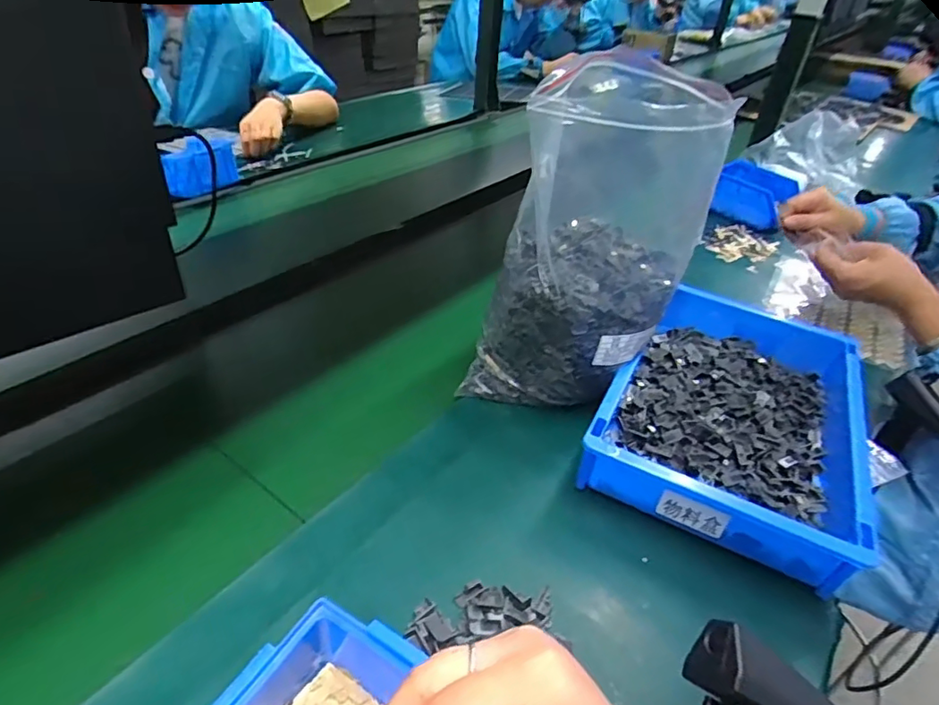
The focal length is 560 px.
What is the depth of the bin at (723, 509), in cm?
54.5
